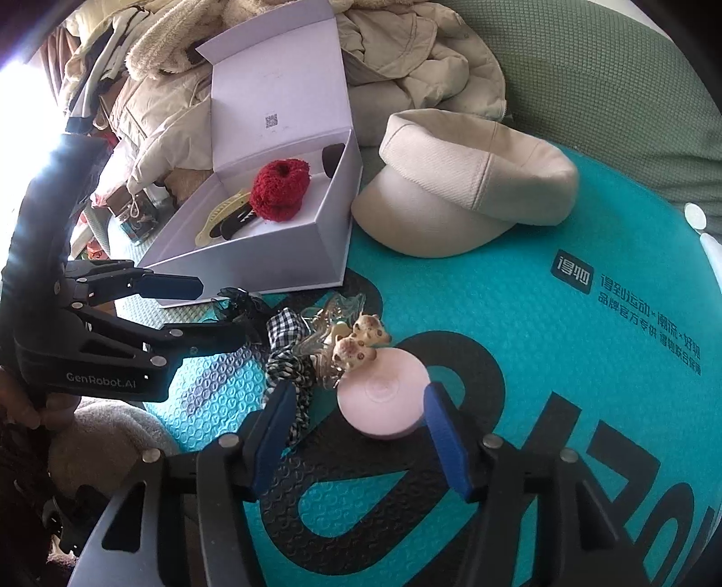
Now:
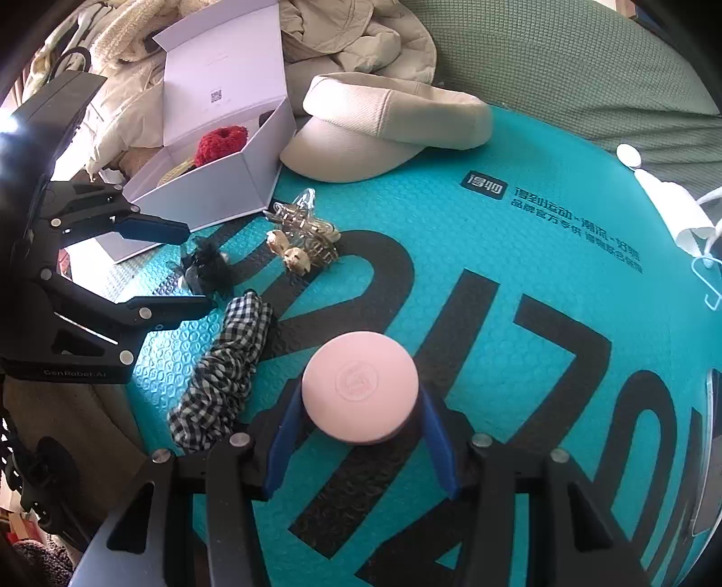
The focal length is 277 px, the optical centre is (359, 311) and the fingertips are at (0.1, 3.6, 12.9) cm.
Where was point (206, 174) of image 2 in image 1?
[274, 242]
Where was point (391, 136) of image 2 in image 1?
[486, 211]
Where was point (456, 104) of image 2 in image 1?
[553, 174]
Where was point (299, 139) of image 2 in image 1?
[376, 196]
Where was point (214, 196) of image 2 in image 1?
[281, 265]
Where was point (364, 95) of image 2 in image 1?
[459, 159]
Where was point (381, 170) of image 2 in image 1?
[470, 247]
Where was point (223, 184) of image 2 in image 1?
[292, 254]
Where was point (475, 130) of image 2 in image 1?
[569, 203]
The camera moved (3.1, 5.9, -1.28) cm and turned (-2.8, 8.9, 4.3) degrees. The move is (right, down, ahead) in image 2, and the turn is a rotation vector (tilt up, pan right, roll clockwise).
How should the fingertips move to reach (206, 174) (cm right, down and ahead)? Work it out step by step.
Same point in image 1: (274, 242)
Lens distortion: too large to triangulate
Estimated depth ≈ 17.9 cm
Right of the camera ≈ -12.3 cm
Down from the camera ≈ -11.0 cm
Offset = (right, down, depth) − fingertips = (-12.3, -11.0, 17.9) − (0.1, 3.6, 12.9) = (-12.4, -14.6, 5.0) cm
Between the fingers? no
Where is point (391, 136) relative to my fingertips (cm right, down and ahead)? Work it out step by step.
Same point in image 1: (486, 211)
Lens distortion: too large to triangulate
Estimated depth ≈ 19.3 cm
Right of the camera ≈ 2.6 cm
Down from the camera ≈ -14.3 cm
Offset = (right, down, depth) − fingertips = (2.6, -14.3, 19.3) − (0.1, 3.6, 12.9) = (2.5, -17.9, 6.4) cm
Between the fingers? no
